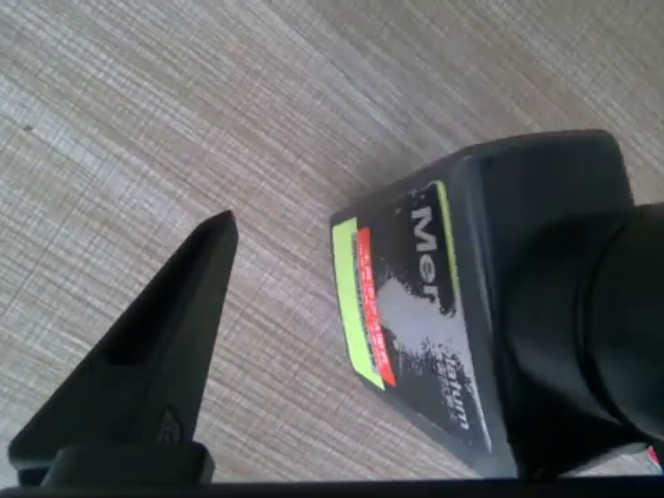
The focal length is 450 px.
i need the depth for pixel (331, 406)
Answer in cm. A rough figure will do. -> approximately 19 cm
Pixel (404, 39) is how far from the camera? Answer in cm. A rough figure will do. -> approximately 16 cm
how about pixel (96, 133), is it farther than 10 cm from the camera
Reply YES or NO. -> YES
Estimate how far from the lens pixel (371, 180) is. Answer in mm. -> approximately 172 mm
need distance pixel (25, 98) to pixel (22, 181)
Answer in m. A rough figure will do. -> approximately 0.03 m
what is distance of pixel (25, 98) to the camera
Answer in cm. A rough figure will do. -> approximately 16 cm
